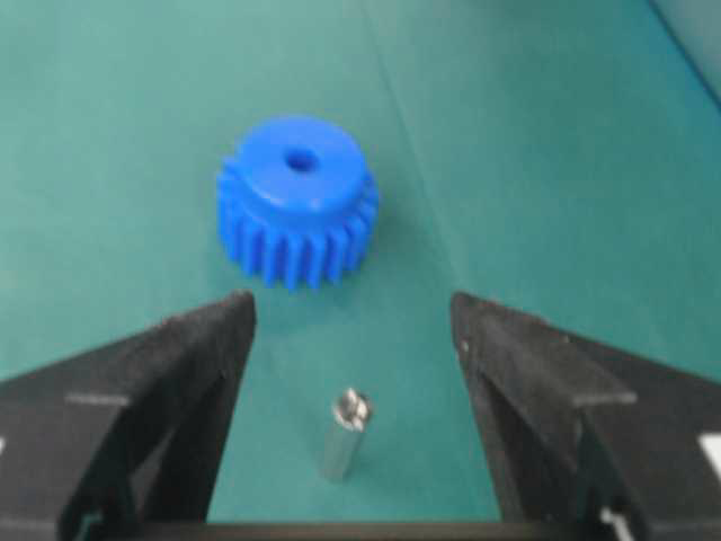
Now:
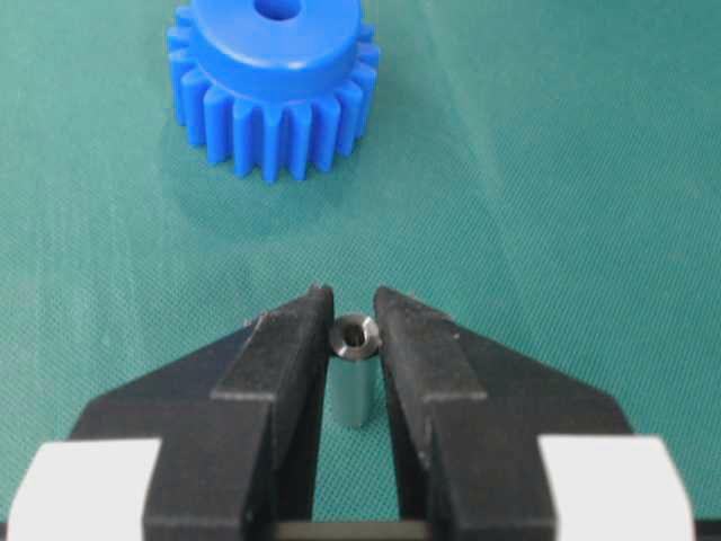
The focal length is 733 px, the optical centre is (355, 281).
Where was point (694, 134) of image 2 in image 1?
[635, 255]
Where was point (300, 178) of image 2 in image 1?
[314, 287]
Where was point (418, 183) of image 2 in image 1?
[408, 292]
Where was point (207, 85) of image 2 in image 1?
[245, 217]
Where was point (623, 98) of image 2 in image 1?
[576, 226]
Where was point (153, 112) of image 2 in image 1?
[201, 235]
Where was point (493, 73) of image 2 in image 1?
[471, 206]
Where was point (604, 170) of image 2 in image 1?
[559, 283]
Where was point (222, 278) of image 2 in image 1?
[252, 365]
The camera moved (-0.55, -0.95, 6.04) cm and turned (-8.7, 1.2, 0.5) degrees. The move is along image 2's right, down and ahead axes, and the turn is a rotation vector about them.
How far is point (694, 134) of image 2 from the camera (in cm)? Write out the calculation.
In image 1: (635, 255)
Lens distortion: small
With the camera's turn undone = (635, 255) rotated by (8.7, -1.2, -0.5) degrees = (621, 140)
Disparity in x = 621 - 694 = -73 px
Pixels from centre = 621 - 355 = 266 px
Depth = (focal length × move right - pixels from centre × move ahead) / disparity = (733 × (-0.55) - 266 × 6.04) / (-73) = (-403.15 - 1606.64) / (-73) = -2009.79 / (-73) = 27.5 cm
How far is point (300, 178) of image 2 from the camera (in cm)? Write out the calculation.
In image 1: (314, 287)
Lens distortion: small
With the camera's turn undone = (314, 287) rotated by (8.7, -1.2, -0.5) degrees = (298, 175)
Disparity in y = 175 - 178 = -3 px, too small to triangulate
Estimated depth ≈ 23.6 cm
